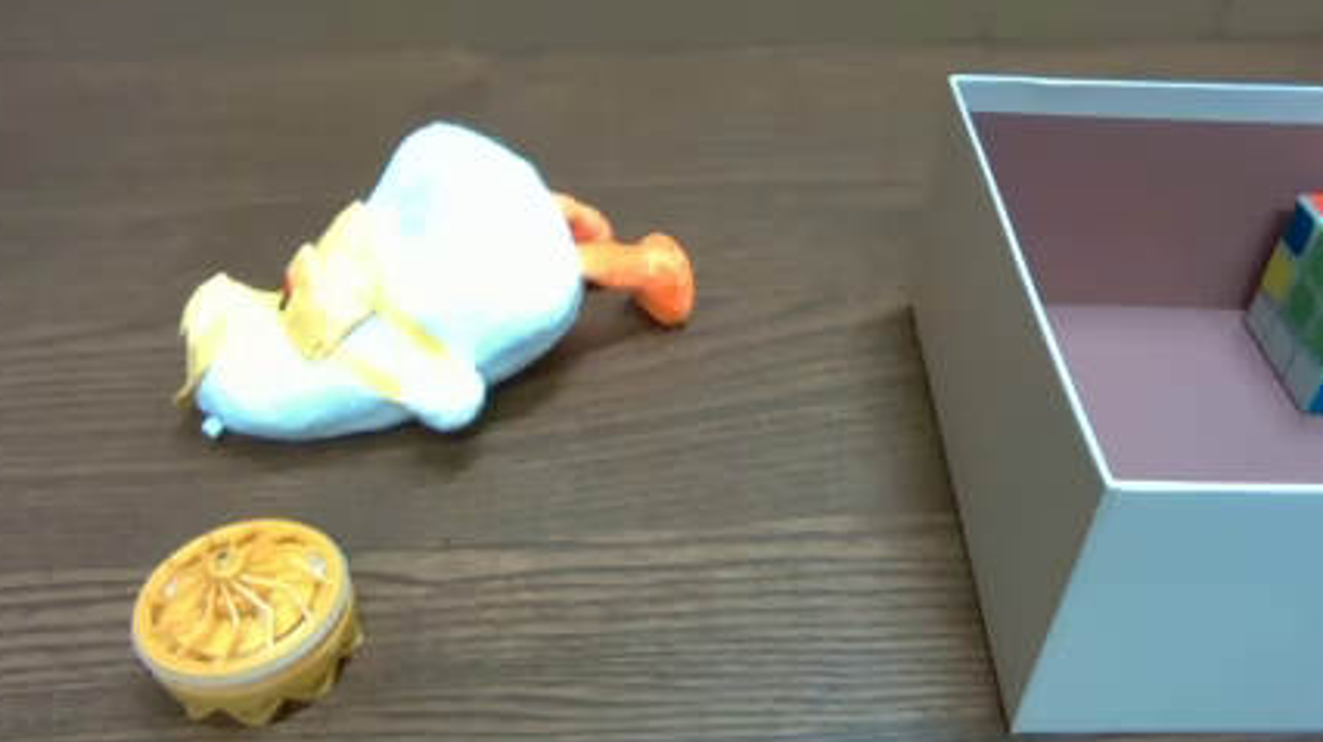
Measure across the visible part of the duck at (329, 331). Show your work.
Actual size ≈ 14.9 cm
Edge pixels: (182, 402), (588, 208)
Size in pixels = √((588 - 182)² + (402 - 208)²) = 450 px
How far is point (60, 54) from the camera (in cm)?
53.6
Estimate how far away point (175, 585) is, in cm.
25.3
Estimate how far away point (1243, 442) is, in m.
0.341
